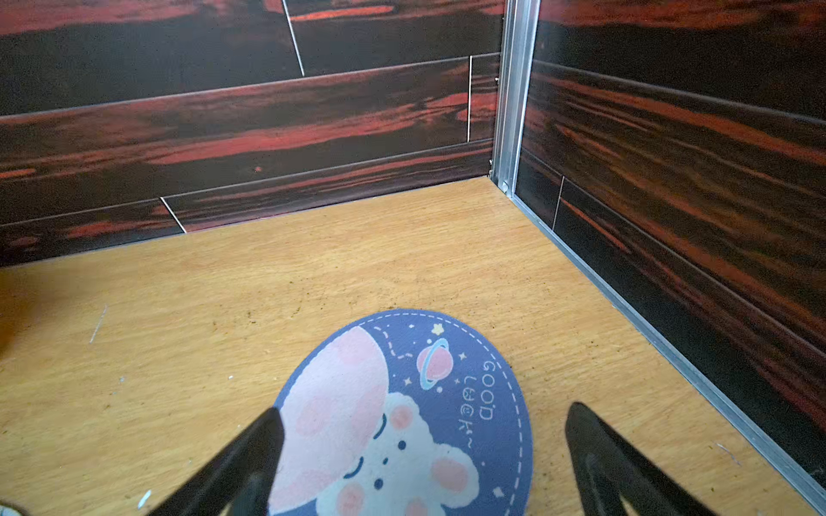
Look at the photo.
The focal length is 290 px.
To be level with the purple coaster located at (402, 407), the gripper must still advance 74 mm.
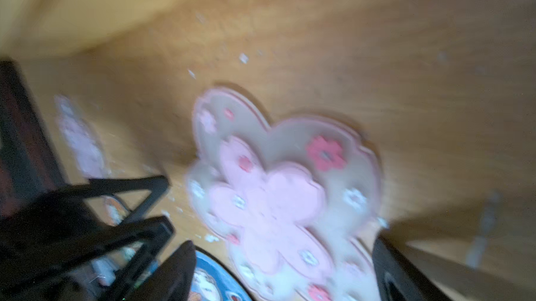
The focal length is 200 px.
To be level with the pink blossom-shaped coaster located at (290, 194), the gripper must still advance 26 mm.
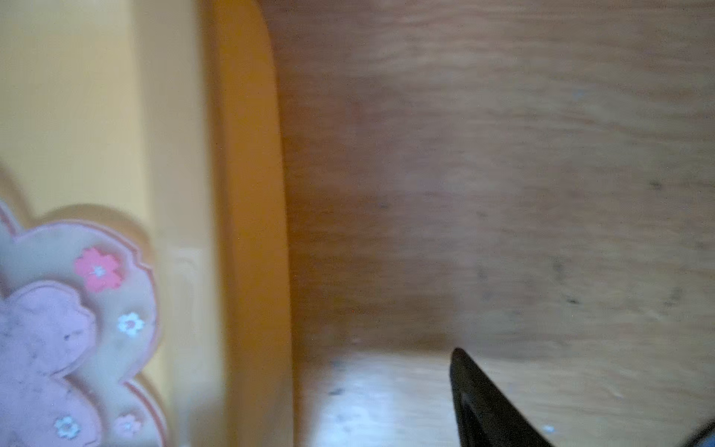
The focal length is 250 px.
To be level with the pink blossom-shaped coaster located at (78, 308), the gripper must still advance 12 mm.
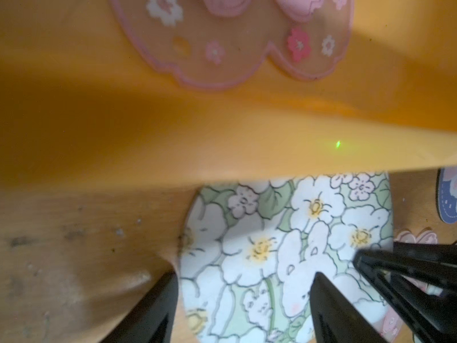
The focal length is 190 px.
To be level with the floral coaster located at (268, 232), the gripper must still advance 23 mm.
